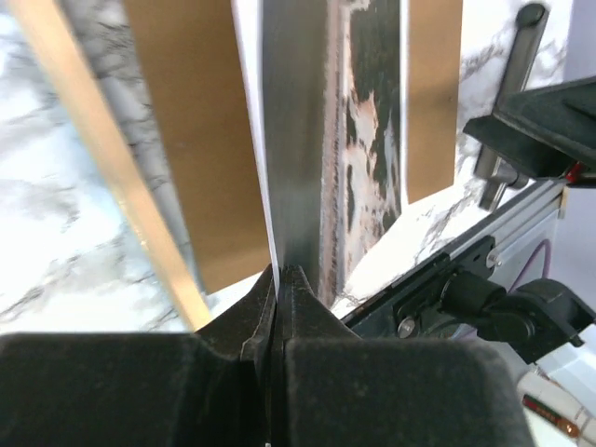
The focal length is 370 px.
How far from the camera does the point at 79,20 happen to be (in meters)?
0.194

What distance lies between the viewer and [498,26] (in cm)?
38.8

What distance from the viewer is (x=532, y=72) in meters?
0.451

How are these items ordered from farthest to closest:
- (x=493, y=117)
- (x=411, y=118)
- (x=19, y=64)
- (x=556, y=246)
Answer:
(x=556, y=246) → (x=411, y=118) → (x=493, y=117) → (x=19, y=64)

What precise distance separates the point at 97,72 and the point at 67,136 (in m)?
0.040

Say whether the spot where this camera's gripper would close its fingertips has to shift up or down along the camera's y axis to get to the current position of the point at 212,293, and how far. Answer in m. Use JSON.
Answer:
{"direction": "down", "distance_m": 0.034}

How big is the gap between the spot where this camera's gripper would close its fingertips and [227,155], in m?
0.139

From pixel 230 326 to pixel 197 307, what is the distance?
19.4 centimetres

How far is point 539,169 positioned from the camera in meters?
0.314

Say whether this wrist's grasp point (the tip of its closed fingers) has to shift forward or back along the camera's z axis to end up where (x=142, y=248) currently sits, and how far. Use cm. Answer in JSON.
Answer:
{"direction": "forward", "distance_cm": 9.9}

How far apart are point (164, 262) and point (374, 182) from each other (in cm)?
19.9

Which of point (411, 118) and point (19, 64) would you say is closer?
point (19, 64)

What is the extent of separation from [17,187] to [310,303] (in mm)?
194

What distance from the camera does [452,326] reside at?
51.4cm

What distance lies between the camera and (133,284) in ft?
0.830

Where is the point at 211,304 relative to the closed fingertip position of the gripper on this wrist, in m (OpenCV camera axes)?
(-0.065, 0.043, 0.145)

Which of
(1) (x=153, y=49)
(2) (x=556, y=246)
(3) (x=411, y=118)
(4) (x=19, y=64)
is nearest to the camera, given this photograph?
(4) (x=19, y=64)

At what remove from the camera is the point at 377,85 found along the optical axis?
0.309 meters

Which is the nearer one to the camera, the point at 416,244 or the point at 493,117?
the point at 493,117

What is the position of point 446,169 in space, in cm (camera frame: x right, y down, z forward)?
(16.5, -6.6, 41.0)

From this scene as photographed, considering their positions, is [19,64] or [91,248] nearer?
[19,64]

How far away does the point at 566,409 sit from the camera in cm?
66.9

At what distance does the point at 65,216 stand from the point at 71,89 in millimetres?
74

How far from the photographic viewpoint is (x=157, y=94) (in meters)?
0.223

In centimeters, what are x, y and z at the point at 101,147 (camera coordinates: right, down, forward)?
(-11.0, -4.4, 20.0)

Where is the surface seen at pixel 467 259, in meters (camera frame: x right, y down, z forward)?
(0.223, 0.042, 0.486)

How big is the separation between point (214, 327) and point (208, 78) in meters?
0.200
